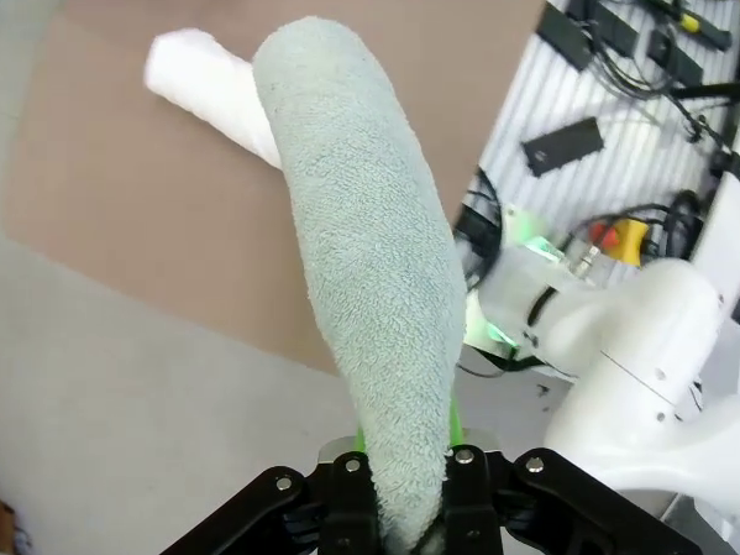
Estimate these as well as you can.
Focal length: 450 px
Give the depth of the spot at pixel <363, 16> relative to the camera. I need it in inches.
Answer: Around 19 inches.
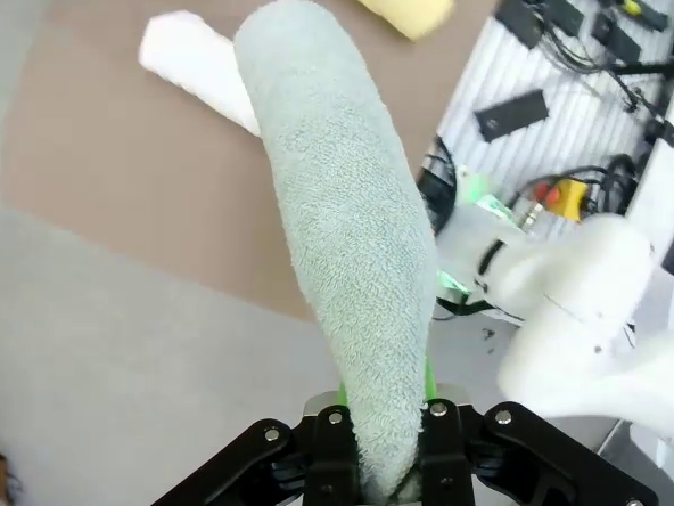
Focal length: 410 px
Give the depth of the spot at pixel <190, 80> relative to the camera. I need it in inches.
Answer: Around 16 inches.
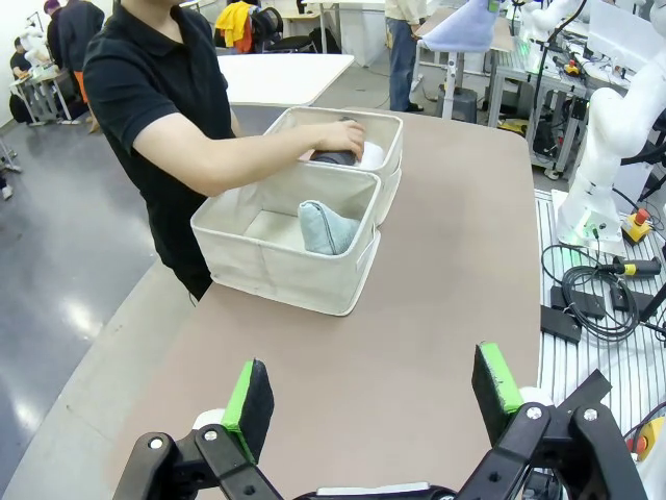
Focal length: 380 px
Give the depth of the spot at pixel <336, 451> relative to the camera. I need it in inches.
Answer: Around 19 inches.
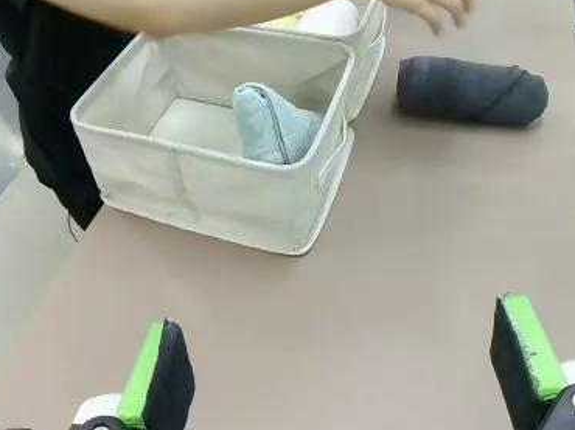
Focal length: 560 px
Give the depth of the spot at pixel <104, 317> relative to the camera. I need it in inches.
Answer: Around 22 inches.
